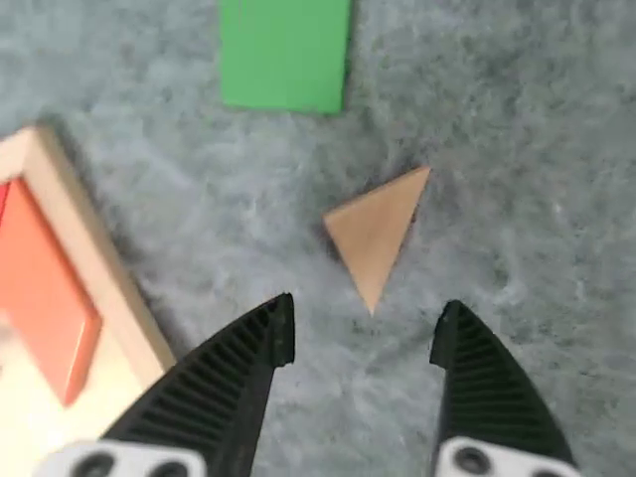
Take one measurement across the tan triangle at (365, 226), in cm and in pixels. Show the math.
Real span ≈ 2.4 cm
Edge pixels: (329, 212), (402, 241)
Span in pixels = √((402 - 329)² + (241 - 212)²) = 79 px
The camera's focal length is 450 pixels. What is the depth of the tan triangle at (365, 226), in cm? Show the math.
Depth = focal length · real span / span in pixels = 450 · 2.4 / 79 = 13.7 cm
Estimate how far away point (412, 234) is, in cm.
14.4
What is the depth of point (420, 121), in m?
0.138
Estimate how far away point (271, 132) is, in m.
0.140
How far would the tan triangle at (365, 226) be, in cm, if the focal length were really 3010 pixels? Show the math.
Depth = focal length · real span / span in pixels = 3010 · 2.4 / 79 = 91.4 cm
